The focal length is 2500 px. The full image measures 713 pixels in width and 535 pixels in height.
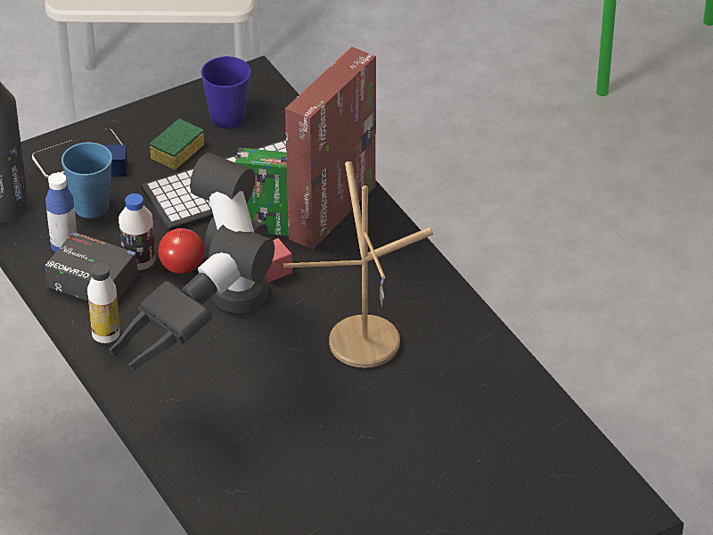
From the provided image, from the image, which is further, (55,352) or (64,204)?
(55,352)

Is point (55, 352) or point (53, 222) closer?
point (53, 222)

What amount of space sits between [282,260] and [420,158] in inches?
53.57

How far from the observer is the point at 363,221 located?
396.9 cm

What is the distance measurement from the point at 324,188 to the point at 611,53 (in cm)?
155.5

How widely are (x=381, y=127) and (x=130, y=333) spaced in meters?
1.785

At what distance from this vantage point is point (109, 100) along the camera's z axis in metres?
5.717

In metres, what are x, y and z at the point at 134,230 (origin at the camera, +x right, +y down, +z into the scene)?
(-0.376, -0.063, 4.230)

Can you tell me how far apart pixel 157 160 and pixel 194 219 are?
0.185 meters

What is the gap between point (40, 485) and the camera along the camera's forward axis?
4.851 meters

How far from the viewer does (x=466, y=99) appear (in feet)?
18.759

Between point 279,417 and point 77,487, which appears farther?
point 77,487

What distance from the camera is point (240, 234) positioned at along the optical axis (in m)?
3.966

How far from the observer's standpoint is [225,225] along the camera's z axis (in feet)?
13.059

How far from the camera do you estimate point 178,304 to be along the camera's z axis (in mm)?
3942

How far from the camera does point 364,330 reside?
162.69 inches

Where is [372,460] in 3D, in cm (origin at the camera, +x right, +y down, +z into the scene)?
(2.5, 30.6, 396.7)
